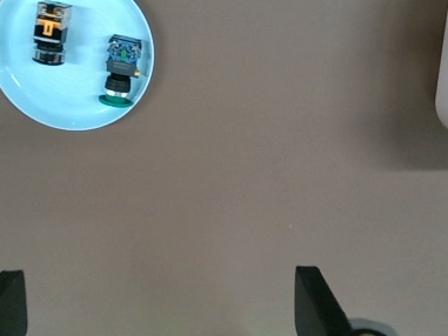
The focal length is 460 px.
Input: The gripper must shift which way to line up with the light blue plate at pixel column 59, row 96, left or right? Tell me briefly.
Output: The light blue plate? left.
Input: The light blue plate: how far above or below the gripper axis, as the wrist camera sees it? Measure in cm. Tell me briefly.
Output: Looks like 3.8 cm up.
